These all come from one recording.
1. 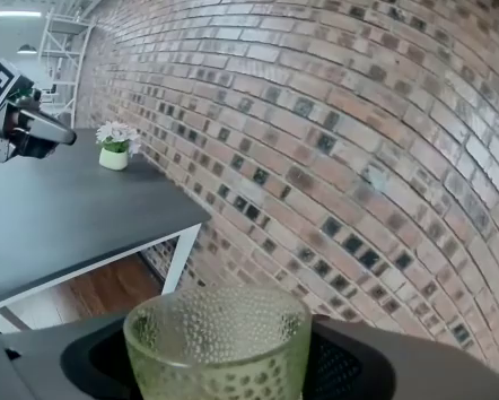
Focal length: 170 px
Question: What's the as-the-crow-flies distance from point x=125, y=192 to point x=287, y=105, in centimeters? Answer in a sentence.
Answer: The direct distance between point x=125, y=192 and point x=287, y=105 works out to 61.0 cm.

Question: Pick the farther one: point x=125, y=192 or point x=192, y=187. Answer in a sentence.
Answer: Of point x=125, y=192 and point x=192, y=187, the more remote from the camera is point x=192, y=187.

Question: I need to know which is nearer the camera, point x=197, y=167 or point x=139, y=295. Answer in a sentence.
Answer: Of point x=197, y=167 and point x=139, y=295, the camera is closer to point x=197, y=167.

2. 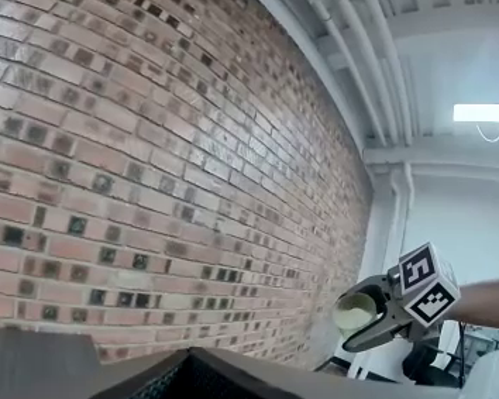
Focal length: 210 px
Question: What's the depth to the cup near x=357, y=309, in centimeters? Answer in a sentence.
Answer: The distance between the lens and the cup near x=357, y=309 is 34.1 cm.

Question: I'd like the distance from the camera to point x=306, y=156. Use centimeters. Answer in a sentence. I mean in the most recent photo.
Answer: Looking through the camera, point x=306, y=156 is about 127.0 cm away.

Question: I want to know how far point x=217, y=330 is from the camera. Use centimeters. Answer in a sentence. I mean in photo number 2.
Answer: The camera's distance to point x=217, y=330 comes out to 76.7 cm.

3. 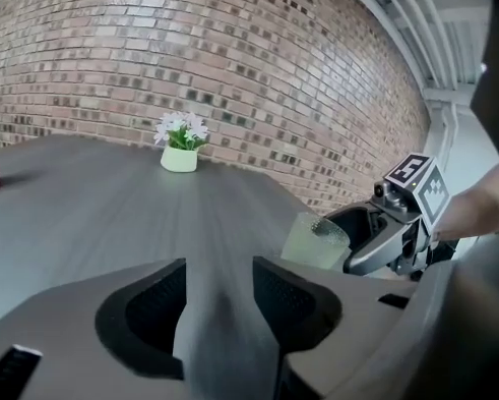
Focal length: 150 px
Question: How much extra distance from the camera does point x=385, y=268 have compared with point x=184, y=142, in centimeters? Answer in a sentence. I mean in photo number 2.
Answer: Along the depth axis, point x=385, y=268 lies beyond point x=184, y=142 by 166.1 cm.

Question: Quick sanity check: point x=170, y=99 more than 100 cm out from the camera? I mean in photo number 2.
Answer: nope

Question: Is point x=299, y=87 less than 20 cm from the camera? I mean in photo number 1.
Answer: nope

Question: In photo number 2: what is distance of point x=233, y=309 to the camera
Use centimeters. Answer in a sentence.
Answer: The depth of point x=233, y=309 is 83.2 cm.

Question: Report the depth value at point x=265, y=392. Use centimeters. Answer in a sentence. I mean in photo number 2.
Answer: The depth at point x=265, y=392 is 5.5 cm.

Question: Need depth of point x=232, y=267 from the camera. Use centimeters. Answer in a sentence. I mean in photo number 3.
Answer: Along the camera's viewing axis, point x=232, y=267 is 22.2 cm out.

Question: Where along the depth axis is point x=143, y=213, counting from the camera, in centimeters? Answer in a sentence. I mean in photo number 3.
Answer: The distance from the camera to point x=143, y=213 is 24.1 cm.

